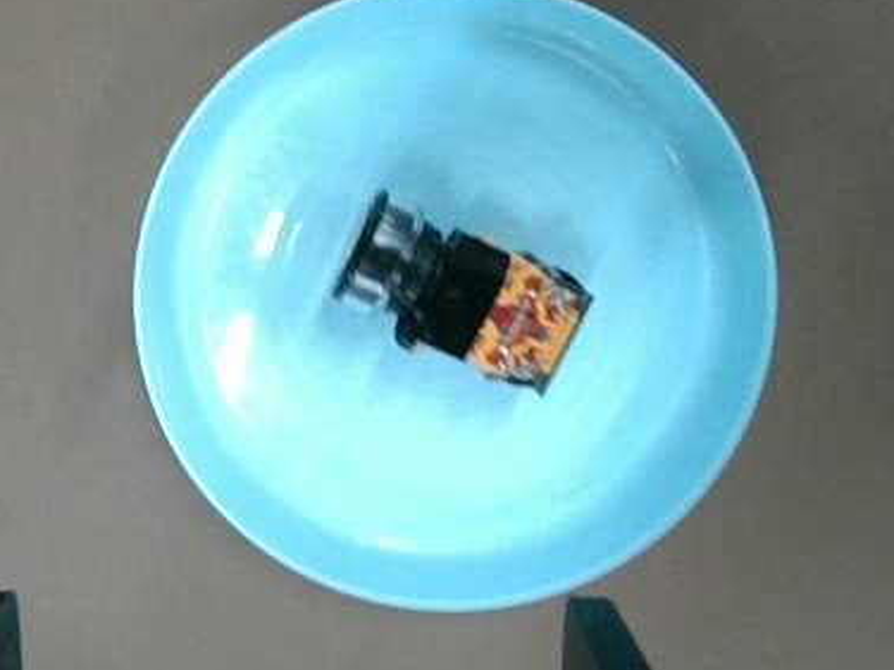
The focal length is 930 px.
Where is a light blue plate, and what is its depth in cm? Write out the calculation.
Pixel: (423, 485)
Opposite edges: (229, 520), (679, 70)
Size in pixels = √((679 - 229)² + (520 - 70)²) = 636 px
True size ≈ 18.3 cm
Depth = focal length · true size / size in pixels = 930 · 18.3 / 636 = 26.8 cm
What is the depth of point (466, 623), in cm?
30.3
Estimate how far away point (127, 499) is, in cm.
30.0
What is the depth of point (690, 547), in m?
0.296
